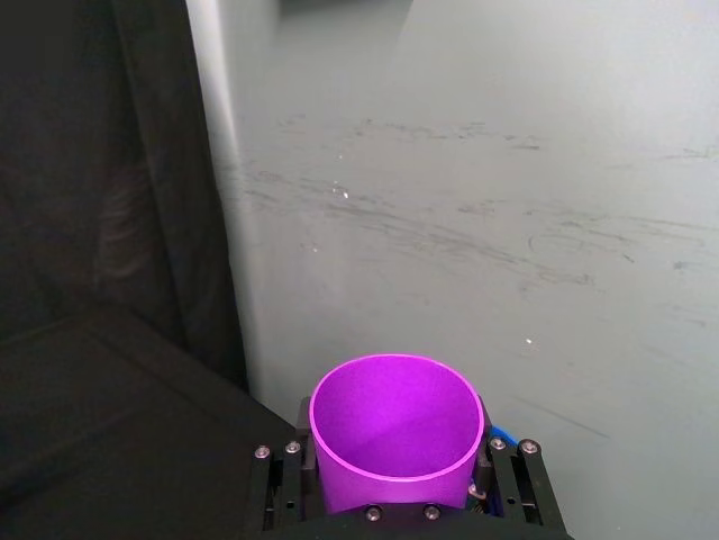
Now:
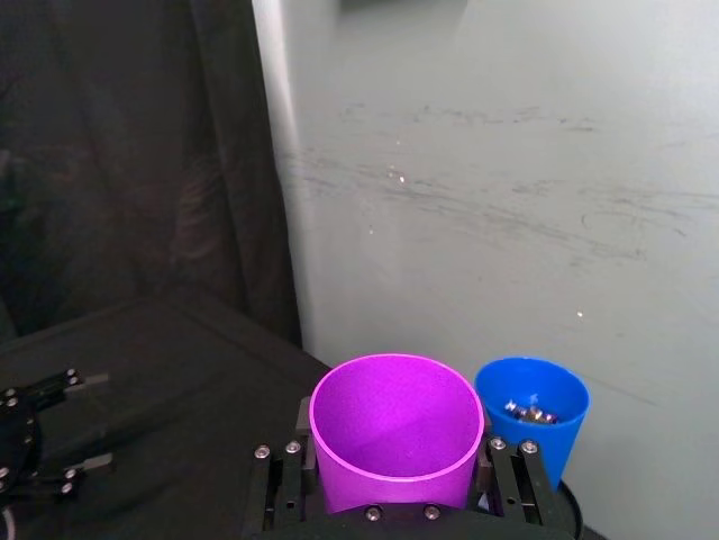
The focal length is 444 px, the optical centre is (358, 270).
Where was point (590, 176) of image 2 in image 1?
[537, 197]
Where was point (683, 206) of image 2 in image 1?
[630, 231]
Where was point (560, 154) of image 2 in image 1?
[506, 173]
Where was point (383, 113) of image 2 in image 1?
[325, 124]
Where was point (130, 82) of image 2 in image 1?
[39, 81]
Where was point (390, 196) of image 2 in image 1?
[334, 212]
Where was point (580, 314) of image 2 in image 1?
[529, 341]
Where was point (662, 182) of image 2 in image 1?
[609, 206]
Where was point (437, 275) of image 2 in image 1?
[383, 296]
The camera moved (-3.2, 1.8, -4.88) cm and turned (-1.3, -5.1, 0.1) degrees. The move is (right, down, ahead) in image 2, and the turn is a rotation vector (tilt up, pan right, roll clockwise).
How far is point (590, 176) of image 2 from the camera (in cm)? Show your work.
In image 1: (537, 197)
Lens distortion: small
With the camera's turn undone = (537, 197) rotated by (1.3, 5.1, -0.1) degrees = (586, 183)
Parallax in y = 183 - 176 = 7 px, too small to triangulate
Estimated depth ≈ 51.8 cm
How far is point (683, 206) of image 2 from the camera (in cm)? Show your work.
In image 1: (630, 231)
Lens distortion: small
With the camera's turn undone = (630, 231) rotated by (1.3, 5.1, -0.1) degrees = (688, 218)
Parallax in y = 218 - 206 = 12 px
Pixels from centre = 218 - 270 = -52 px
Depth = (focal length * move down - pixels from centre * move ahead) / parallax = (444 * 1.8 - (-52) * (-4.88)) / 12 = (799.2 - 253.76) / 12 = 545.44 / 12 = 45.5 cm
